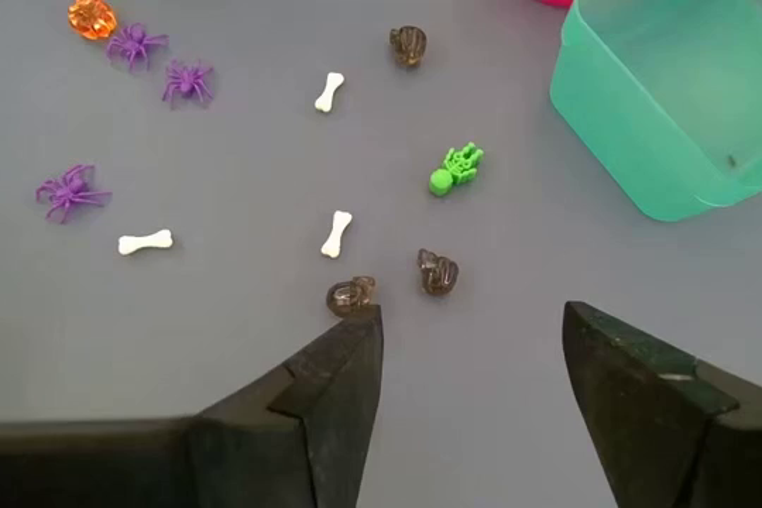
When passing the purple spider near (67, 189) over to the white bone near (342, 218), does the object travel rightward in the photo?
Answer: Yes.
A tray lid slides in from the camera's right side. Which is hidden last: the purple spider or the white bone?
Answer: The purple spider.
